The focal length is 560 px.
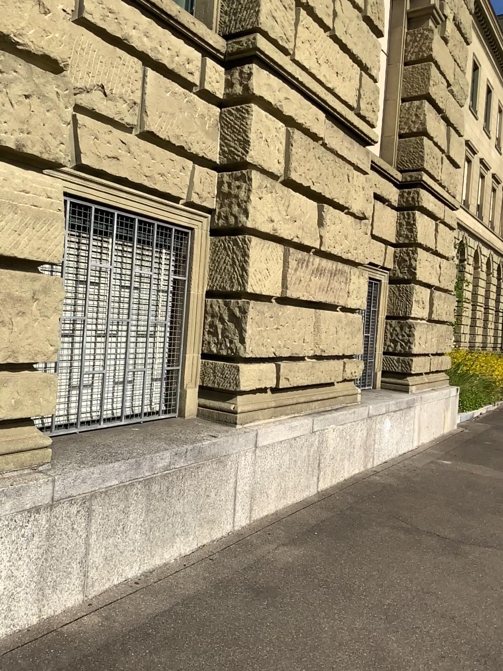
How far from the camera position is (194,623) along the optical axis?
9.38 feet

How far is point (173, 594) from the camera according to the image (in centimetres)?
312

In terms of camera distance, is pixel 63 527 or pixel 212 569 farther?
pixel 212 569

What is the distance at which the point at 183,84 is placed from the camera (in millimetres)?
4125

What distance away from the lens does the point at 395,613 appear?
10.3 ft

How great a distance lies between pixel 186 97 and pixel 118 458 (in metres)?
2.66

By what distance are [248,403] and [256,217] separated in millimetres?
1525

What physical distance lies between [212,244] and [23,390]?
2120 mm

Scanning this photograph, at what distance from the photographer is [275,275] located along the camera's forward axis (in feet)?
15.4

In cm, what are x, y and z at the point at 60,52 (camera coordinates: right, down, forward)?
(-103, -149, 301)

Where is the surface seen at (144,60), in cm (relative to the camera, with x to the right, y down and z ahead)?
(-72, -181, 377)

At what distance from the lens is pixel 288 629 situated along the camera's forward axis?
2891mm

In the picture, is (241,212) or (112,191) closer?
(112,191)

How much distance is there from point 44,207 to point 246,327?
2065mm

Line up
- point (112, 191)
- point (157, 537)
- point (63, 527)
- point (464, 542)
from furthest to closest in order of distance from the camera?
1. point (464, 542)
2. point (112, 191)
3. point (157, 537)
4. point (63, 527)

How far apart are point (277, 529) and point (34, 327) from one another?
96.3 inches

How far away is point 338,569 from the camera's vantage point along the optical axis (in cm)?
363

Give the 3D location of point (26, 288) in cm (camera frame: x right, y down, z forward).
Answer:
(-109, -19, 271)

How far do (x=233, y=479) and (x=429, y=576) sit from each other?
1.48 m

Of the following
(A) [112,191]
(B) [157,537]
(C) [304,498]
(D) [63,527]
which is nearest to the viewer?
(D) [63,527]

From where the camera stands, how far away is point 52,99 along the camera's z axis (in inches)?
112

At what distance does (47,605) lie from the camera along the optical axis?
2811mm

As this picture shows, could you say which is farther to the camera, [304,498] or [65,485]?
[304,498]
